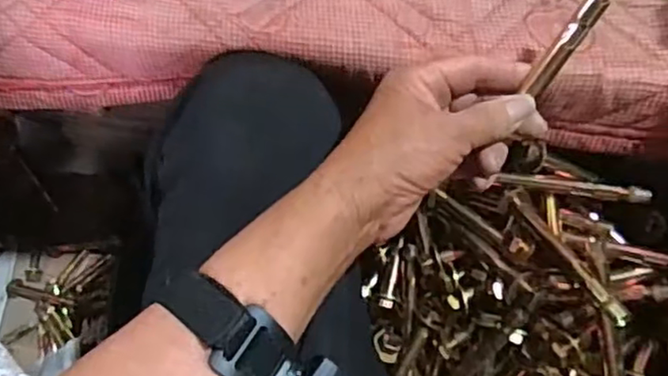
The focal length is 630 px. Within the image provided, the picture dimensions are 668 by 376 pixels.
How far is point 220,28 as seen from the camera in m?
0.408

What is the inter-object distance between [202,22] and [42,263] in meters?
0.567

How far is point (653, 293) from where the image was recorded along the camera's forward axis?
46.4 cm

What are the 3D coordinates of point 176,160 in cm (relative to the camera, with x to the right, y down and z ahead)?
(-10.1, -1.8, 39.3)

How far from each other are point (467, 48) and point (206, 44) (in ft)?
0.557

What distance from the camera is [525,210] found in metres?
0.476

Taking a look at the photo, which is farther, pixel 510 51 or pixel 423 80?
pixel 510 51

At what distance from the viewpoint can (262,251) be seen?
319 millimetres

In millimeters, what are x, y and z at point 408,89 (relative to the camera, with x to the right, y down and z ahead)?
(39, -55, 356)

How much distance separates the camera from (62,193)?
0.888 metres

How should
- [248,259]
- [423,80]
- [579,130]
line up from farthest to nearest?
[579,130] > [423,80] > [248,259]

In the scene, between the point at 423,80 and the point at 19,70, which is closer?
the point at 423,80

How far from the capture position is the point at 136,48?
414mm

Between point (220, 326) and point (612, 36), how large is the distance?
0.308m

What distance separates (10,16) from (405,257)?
354mm

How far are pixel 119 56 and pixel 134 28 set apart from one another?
2.7 centimetres

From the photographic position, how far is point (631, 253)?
1.533ft

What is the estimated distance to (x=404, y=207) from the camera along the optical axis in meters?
0.351

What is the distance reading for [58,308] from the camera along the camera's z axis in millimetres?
792

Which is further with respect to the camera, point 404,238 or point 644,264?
point 404,238

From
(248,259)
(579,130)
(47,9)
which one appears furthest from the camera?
(579,130)

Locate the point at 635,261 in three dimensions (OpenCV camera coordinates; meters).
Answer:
(0.199, 0.047, 0.465)

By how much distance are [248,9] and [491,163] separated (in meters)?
0.183
